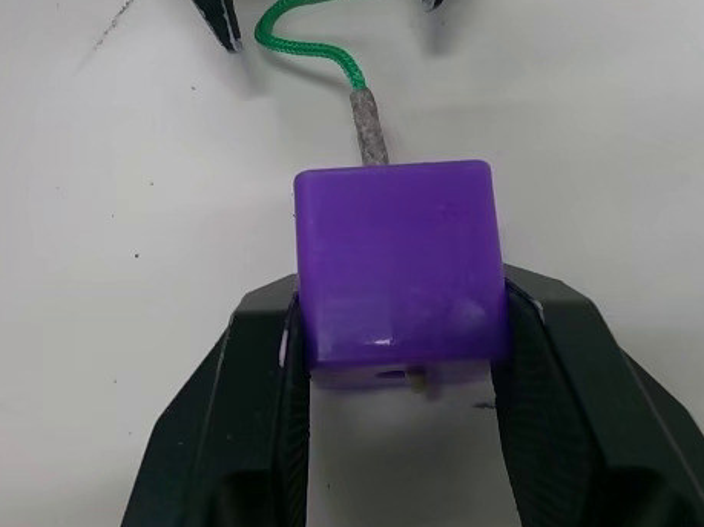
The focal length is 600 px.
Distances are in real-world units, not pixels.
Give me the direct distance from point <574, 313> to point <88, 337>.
Around 3.3 inches.
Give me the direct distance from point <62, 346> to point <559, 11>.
Around 4.8 inches.
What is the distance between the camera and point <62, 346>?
Around 4.3 inches.
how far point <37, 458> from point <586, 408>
Around 3.5 inches.
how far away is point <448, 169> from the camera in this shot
Around 3.4 inches.
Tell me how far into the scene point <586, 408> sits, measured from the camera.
Around 2.5 inches.
